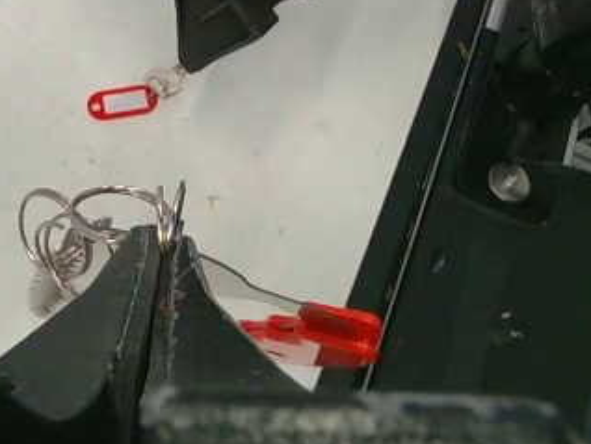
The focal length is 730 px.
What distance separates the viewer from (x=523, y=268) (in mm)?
527

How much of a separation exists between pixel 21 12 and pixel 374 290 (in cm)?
31.7

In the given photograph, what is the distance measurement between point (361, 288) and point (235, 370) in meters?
0.420

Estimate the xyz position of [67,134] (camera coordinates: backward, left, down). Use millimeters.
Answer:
(-479, 154, -59)

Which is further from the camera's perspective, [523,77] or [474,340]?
[523,77]

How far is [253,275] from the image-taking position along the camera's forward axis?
0.480 m

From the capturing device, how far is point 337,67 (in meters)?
0.546

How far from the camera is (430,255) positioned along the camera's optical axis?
0.515m

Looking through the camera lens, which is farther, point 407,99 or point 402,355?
point 407,99

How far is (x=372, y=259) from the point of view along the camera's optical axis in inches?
19.95

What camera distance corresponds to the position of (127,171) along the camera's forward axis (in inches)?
18.94

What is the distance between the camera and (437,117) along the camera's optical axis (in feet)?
1.819

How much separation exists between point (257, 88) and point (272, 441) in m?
0.504

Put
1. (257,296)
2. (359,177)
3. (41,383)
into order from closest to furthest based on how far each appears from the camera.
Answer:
(41,383) < (257,296) < (359,177)

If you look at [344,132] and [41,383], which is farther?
[344,132]

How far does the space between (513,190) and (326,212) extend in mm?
135

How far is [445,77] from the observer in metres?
0.568

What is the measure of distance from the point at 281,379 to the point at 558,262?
48.9cm

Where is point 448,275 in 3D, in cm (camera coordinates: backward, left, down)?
(-51.4, -10.0, 3.5)

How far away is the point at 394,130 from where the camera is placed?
1.771ft

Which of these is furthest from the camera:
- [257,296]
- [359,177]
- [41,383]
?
[359,177]

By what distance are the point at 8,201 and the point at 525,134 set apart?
365 millimetres

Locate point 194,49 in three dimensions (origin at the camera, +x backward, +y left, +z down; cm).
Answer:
(-41.5, 5.9, -10.0)
